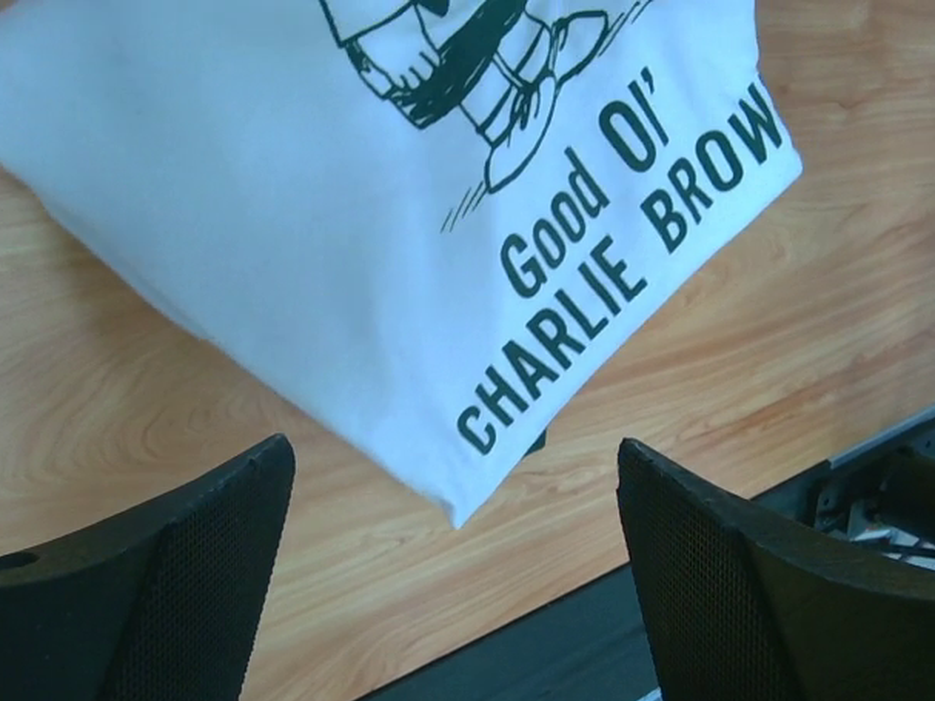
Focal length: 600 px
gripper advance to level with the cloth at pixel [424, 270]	7.8 cm
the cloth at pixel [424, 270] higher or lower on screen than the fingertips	Higher
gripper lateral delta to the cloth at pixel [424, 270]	Left 1.0 cm
